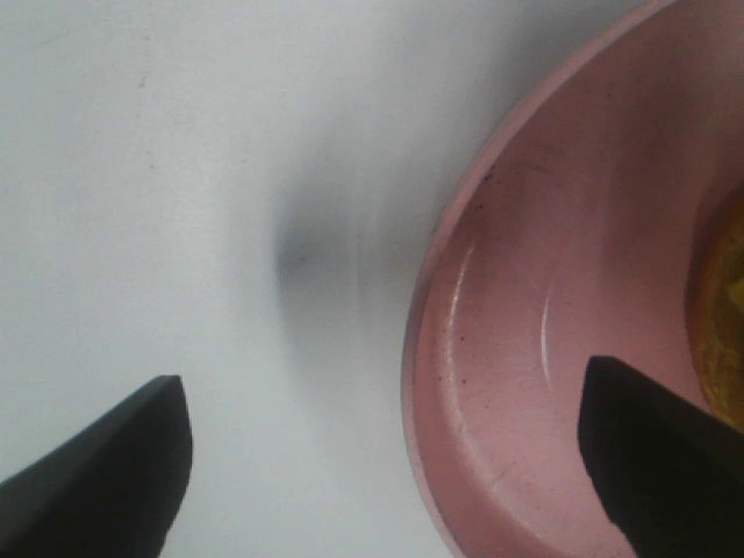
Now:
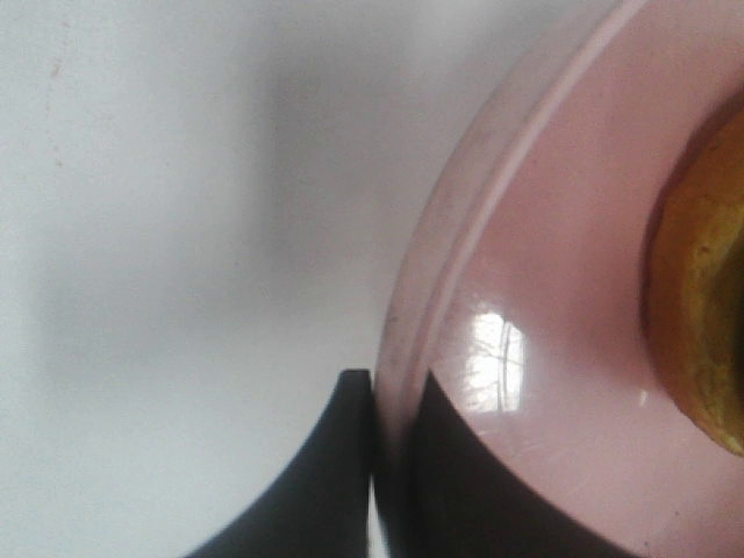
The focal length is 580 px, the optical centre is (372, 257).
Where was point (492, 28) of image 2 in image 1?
out of view
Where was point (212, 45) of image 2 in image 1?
[271, 51]
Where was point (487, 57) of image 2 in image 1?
[594, 21]
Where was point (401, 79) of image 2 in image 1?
[481, 61]
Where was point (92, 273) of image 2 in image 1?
[180, 272]
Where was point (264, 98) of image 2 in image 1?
[327, 98]
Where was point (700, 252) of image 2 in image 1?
out of view
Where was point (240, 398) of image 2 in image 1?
[320, 393]
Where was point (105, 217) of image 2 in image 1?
[187, 222]
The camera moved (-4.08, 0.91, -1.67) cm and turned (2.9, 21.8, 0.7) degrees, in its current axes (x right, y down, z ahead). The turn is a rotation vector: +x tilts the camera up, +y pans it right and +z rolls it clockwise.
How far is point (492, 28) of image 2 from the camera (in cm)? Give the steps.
Same point in image 1: out of view, so can't triangulate
Depth: about 18.3 cm
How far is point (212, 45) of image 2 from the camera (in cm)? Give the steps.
Same point in image 1: (271, 51)
Lens distortion: small
With the camera's turn undone = (271, 51) rotated by (-2.9, -21.8, -0.7) degrees = (16, 57)
Shift in x = 16 - 212 = -196 px
Pixels from centre = 16 - 372 = -356 px
Depth = (focal length * move right - pixels from centre * move ahead) / shift = (580 * (-4.08) - (-356) * (-1.67)) / (-196) = (-2366.4 - 594.52) / (-196) = -2960.92 / (-196) = 15.1 cm
